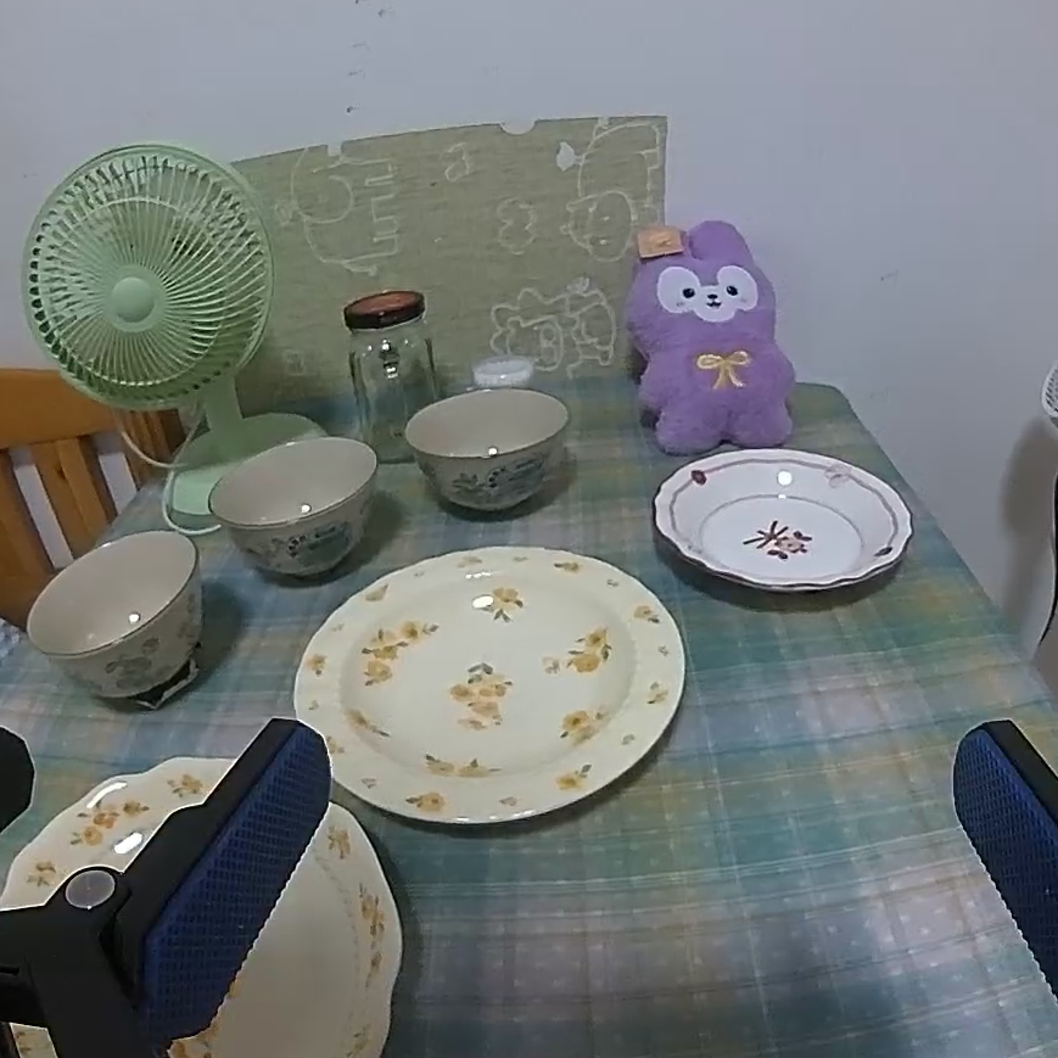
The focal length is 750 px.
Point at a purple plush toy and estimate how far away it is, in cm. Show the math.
Location: (717, 378)
Edge pixels: (640, 350), (775, 328)
Size in pixels = sqrt((775 - 640)^2 + (350 - 328)^2) = 137 px
True size: about 12.2 cm
Depth = focal length * true size / size in pixels = 750 * 12.2 / 137 = 66.8 cm
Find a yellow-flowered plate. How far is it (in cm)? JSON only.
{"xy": [508, 679], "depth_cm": 40.9}
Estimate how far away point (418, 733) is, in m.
0.368
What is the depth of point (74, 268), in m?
0.417
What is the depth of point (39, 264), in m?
0.408
